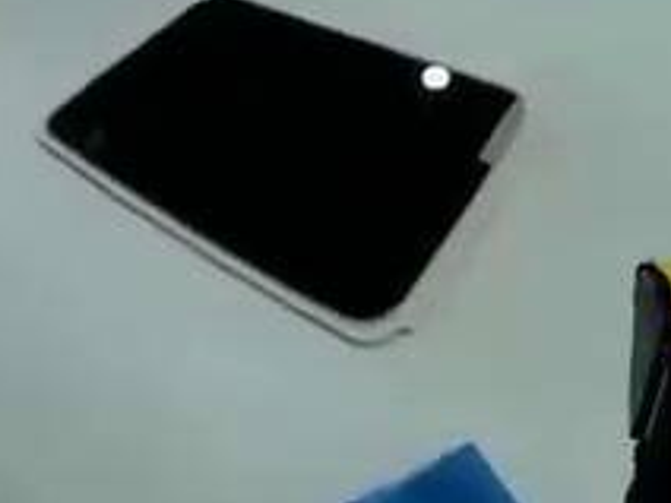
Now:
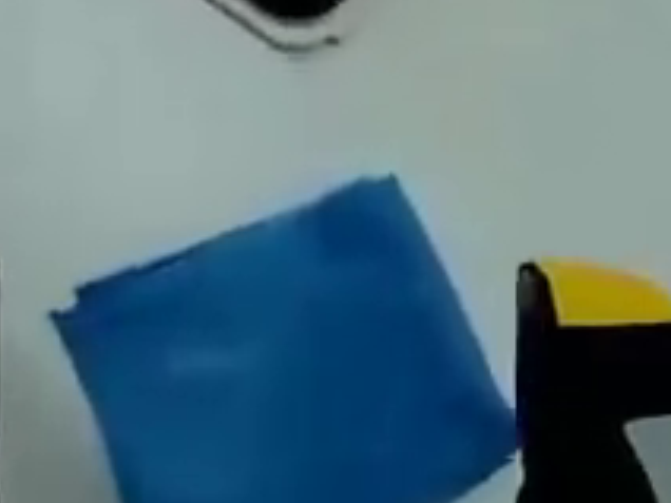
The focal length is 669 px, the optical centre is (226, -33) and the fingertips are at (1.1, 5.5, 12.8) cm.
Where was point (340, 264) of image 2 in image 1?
out of view
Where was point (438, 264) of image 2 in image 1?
out of view
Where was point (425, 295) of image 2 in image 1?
out of view
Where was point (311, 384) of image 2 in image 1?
out of view
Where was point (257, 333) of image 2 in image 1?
out of view
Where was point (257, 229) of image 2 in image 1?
out of view
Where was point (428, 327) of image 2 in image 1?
out of view
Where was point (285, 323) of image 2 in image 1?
out of view
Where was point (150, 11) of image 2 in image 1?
[231, 318]
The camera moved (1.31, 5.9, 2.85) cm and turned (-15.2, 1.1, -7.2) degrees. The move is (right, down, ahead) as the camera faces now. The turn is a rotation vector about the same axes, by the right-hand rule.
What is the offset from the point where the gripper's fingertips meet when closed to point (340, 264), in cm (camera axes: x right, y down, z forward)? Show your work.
Same point in image 1: out of view, so can't triangulate
Depth ~ 16.2 cm
Right of the camera ~ 3.0 cm
Down from the camera ~ 7.8 cm
From the fingertips = (right, down, depth) - fingertips = (3.0, 7.8, 16.2) - (1.1, 5.5, 12.8) = (1.9, 2.3, 3.4) cm
Between the fingers? no
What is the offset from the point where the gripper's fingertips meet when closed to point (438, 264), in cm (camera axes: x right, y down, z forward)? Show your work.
Same point in image 1: out of view, so can't triangulate
Depth ~ 16.5 cm
Right of the camera ~ 5.8 cm
Down from the camera ~ 8.2 cm
From the fingertips = (right, down, depth) - fingertips = (5.8, 8.2, 16.5) - (1.1, 5.5, 12.8) = (4.7, 2.7, 3.7) cm
Between the fingers? no
